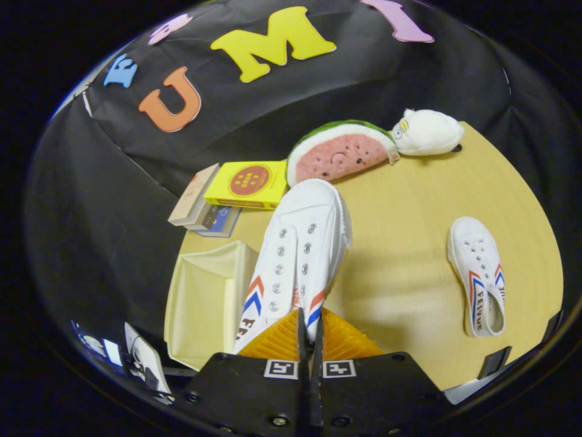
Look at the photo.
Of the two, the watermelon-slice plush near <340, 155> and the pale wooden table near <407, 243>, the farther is the watermelon-slice plush.
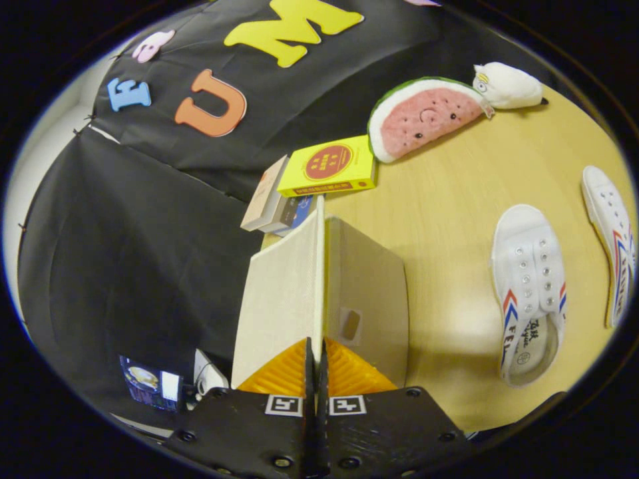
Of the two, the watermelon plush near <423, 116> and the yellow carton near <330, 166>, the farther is the yellow carton.
